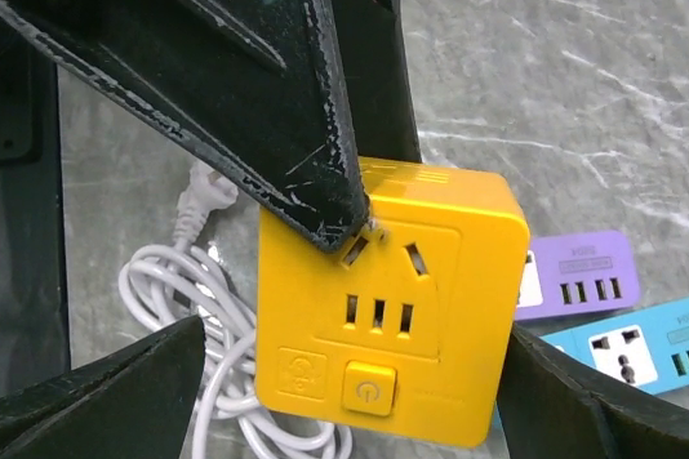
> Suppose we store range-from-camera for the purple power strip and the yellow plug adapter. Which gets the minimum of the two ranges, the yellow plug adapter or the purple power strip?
The yellow plug adapter.
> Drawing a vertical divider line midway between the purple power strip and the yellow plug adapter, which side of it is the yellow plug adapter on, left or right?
Left.
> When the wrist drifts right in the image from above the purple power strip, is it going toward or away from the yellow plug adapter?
Away from.
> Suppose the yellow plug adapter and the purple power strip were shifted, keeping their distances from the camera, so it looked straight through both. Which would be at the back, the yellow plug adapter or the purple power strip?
The purple power strip.
